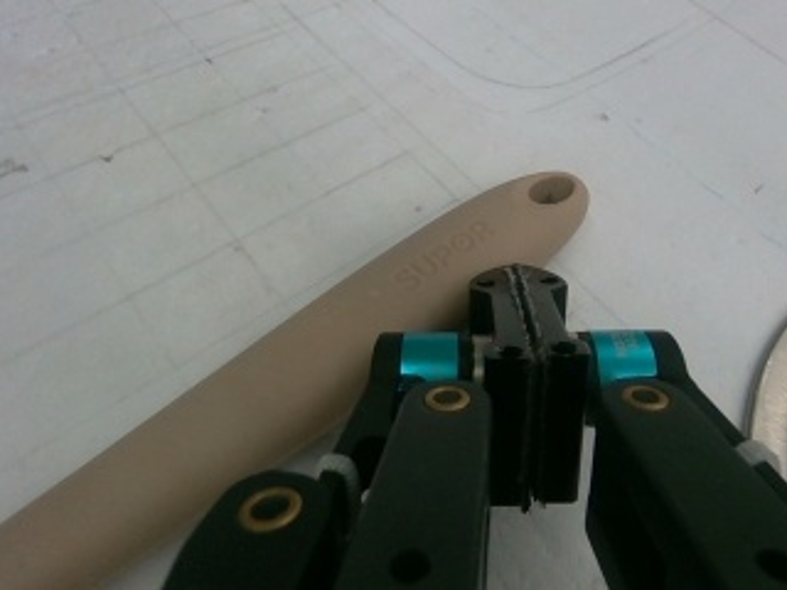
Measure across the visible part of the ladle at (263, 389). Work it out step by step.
True size: about 1.7 cm
Edges: (239, 356), (303, 446)
Size in the image = sqrt((303 - 239)^2 + (446 - 356)^2) = 110 px
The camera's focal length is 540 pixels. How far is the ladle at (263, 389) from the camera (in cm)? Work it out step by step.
Depth = focal length * true size / size in the image = 540 * 1.7 / 110 = 8.3 cm
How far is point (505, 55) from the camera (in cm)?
16.1
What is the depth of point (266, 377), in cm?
8.1
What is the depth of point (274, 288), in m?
0.111
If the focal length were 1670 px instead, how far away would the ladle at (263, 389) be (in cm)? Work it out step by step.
Depth = focal length * true size / size in the image = 1670 * 1.7 / 110 = 25.8 cm
